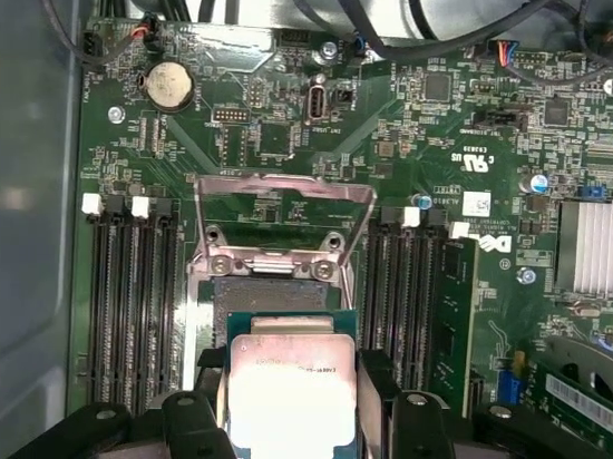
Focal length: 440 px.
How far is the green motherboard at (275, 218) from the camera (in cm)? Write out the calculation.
Physical size ≈ 22.7 cm
Edges: (78, 216), (560, 221)
Size in the image = √((560 - 78)² + (221 - 216)²) = 482 px
Distance = focal length × physical size / size in the image = 440 × 22.7 / 482 = 20.7 cm
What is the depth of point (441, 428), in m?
0.092
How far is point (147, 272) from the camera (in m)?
0.201
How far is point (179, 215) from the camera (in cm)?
20.4
